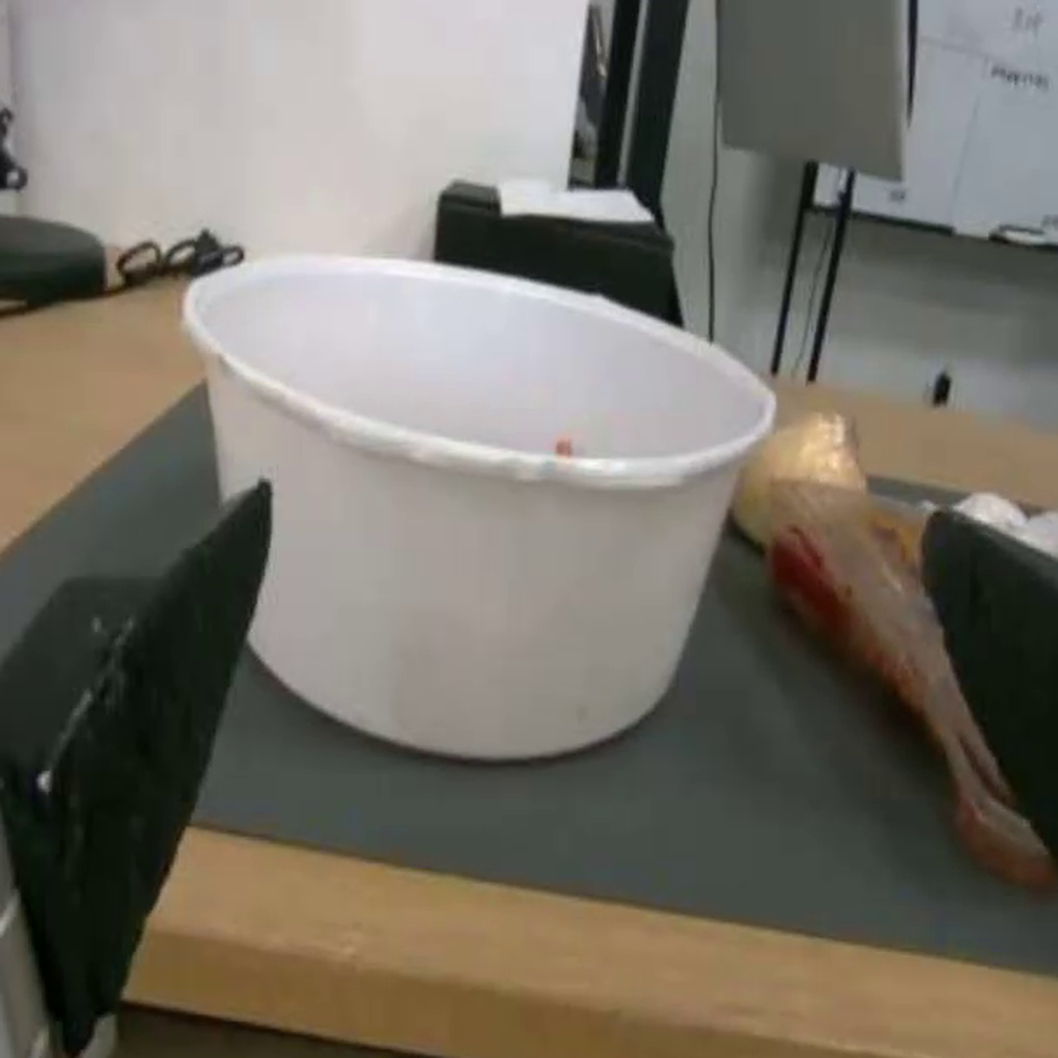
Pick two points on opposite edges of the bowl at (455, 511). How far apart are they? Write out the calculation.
True size ≈ 16.9 cm
Edges: (217, 462), (709, 565)
Size in pixels = sqrt((709 - 217)^2 + (565 - 462)^2) = 503 px
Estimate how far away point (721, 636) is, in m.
0.38
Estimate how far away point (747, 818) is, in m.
0.28
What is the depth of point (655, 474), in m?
0.24
